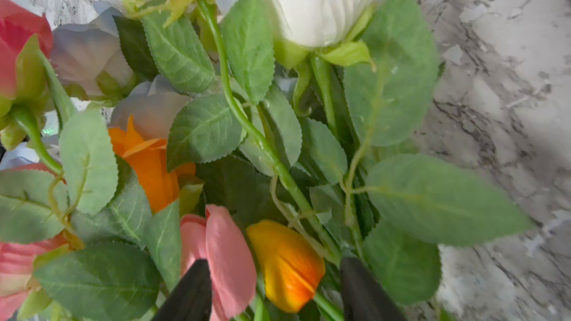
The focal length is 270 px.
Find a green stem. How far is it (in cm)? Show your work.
Location: (24, 117)
Opposite edges: (16, 105), (58, 174)
Apparent size = √((58 - 16)² + (174 - 105)²) = 81 px
True size ≈ 4.1 cm
Depth = focal length × true size / apparent size = 270 × 4.1 / 81 = 13.7 cm
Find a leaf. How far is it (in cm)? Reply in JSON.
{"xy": [102, 281], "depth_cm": 12.1}
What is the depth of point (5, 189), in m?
0.124
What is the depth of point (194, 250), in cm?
11.0
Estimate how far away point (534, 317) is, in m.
0.134
